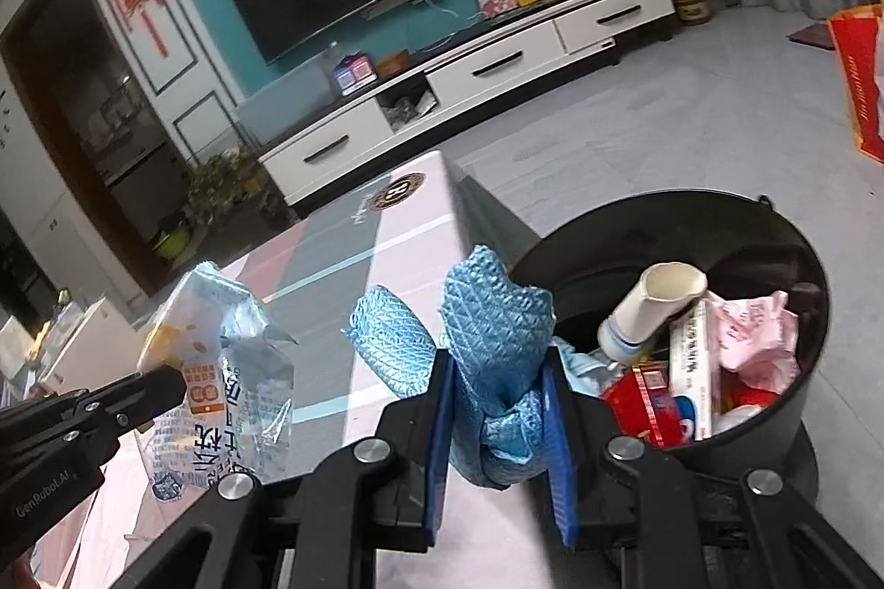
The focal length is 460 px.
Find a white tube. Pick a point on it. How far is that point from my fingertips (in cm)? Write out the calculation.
Where the fingertips would meet: pixel (505, 373), depth ~ 12.9 cm
White tube: pixel (649, 305), depth ~ 31.9 cm
Ahead = object depth - fingertip depth = 31.9 - 12.9 = 19.0 cm
Right of the fingertips ~ 10.5 cm
Down from the fingertips ~ 0.6 cm
Distance = sqrt(ahead**2 + right**2 + down**2) = sqrt(19.0**2 + 10.5**2 + 0.6**2) = 21.7 cm
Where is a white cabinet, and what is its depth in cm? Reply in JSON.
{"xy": [477, 75], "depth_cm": 189.7}
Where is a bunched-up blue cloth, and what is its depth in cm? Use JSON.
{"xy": [497, 336], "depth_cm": 10.4}
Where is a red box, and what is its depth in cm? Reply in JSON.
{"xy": [649, 402], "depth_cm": 26.5}
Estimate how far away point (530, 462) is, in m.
0.113
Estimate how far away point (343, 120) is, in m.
1.867
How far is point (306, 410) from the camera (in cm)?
33.0
